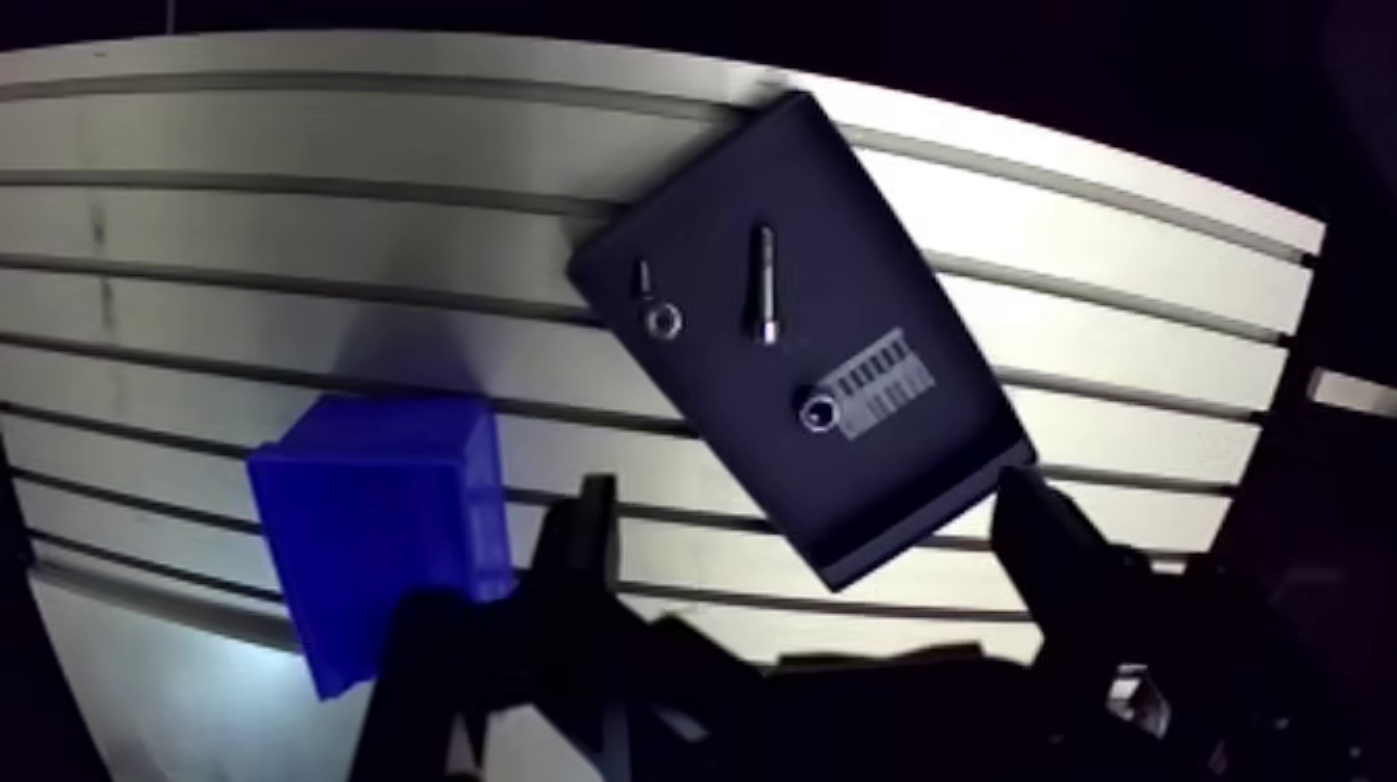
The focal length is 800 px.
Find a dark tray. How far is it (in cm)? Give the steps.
Position in the image: (855, 487)
Edge pixels: (701, 432), (926, 264)
Size in the image = √((926 - 701)² + (432 - 264)²) = 281 px
Physical size ≈ 13.1 cm
Depth = focal length · physical size / size in the image = 800 · 13.1 / 281 = 37.3 cm
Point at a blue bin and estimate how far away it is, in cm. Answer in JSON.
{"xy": [418, 454], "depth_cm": 31.7}
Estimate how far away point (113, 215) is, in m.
0.34
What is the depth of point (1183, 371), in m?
0.37
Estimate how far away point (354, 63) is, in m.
0.32
